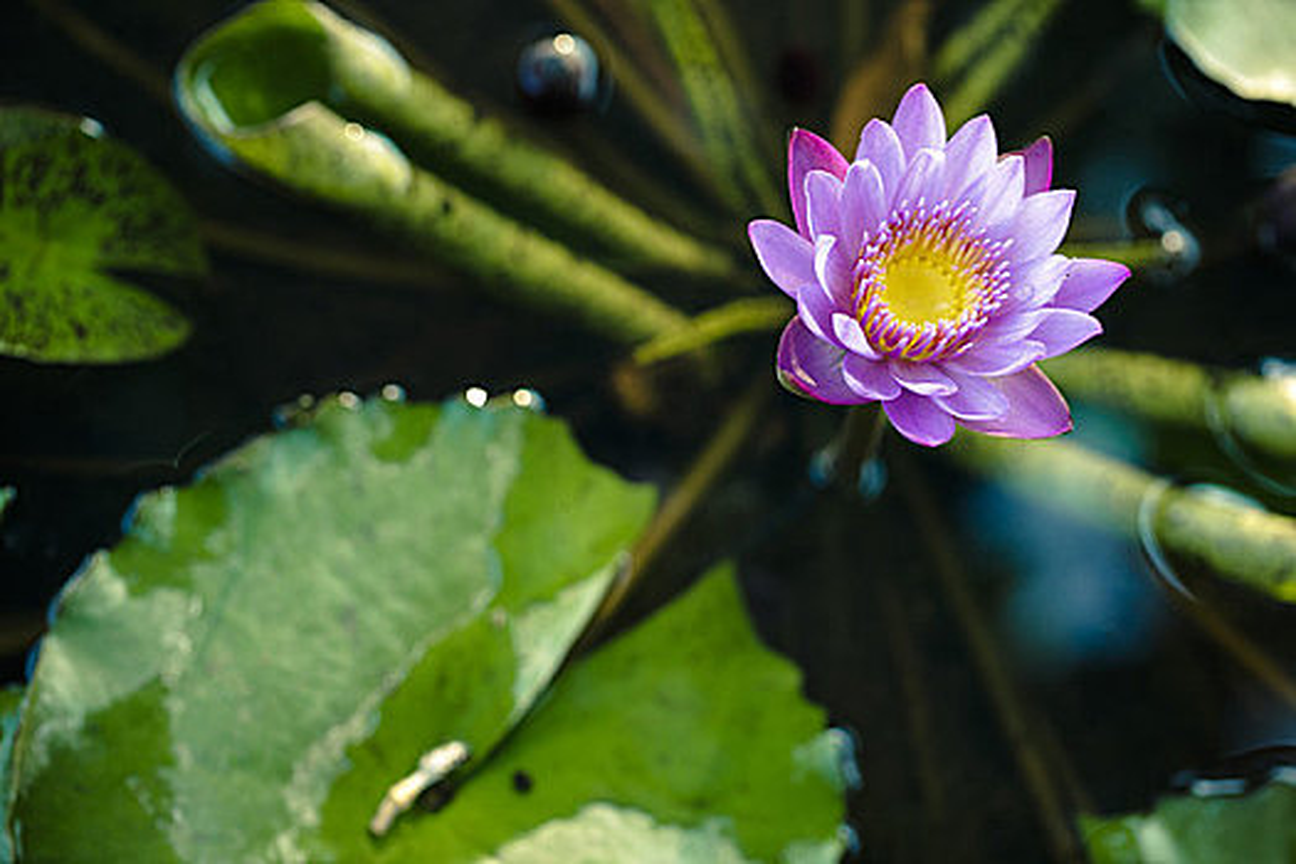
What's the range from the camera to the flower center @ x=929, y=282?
39.8 cm
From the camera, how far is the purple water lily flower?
39.9 cm
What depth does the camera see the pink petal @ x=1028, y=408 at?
38.4 cm
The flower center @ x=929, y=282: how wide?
4.6 cm
